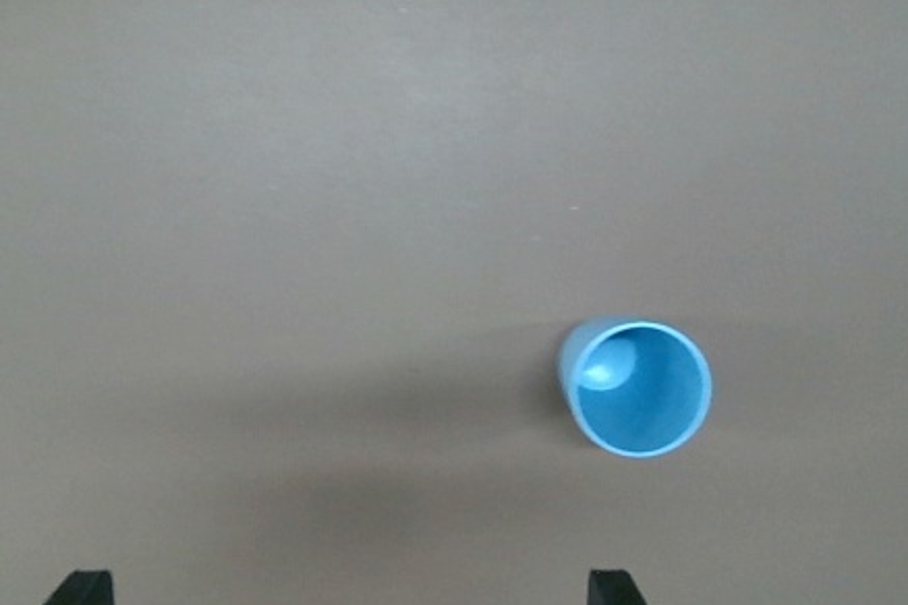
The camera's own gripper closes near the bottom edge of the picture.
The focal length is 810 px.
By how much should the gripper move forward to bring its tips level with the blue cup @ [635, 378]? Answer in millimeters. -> 380 mm
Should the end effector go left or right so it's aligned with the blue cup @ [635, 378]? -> right
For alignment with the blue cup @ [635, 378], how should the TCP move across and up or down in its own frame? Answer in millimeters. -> 166 mm to the right and 35 mm down
